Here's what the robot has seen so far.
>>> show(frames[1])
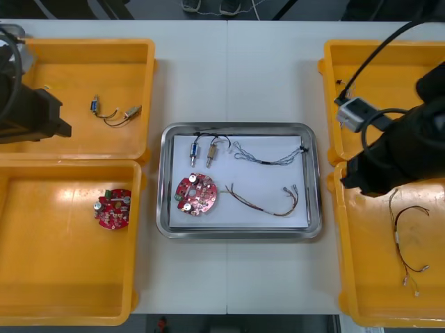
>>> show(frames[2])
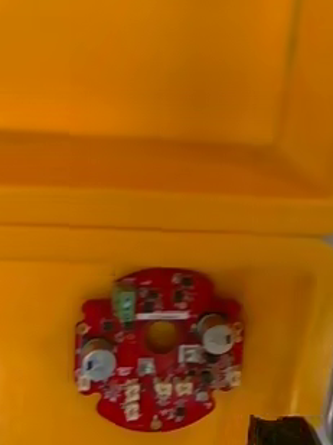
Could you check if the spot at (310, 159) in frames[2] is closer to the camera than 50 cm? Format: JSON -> {"result": true}
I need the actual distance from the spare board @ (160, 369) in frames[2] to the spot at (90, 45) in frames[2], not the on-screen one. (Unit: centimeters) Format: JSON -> {"result_cm": 17.2}
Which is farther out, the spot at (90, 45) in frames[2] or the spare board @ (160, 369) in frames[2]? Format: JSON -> {"result": "spare board @ (160, 369) in frames[2]"}
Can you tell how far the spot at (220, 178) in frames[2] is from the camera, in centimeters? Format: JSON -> {"result_cm": 24.1}
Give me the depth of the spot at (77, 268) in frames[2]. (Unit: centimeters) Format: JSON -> {"result_cm": 29.2}
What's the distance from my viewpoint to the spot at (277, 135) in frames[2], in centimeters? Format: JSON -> {"result_cm": 28.6}
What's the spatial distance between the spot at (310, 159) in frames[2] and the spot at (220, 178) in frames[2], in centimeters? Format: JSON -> {"result_cm": 4.5}
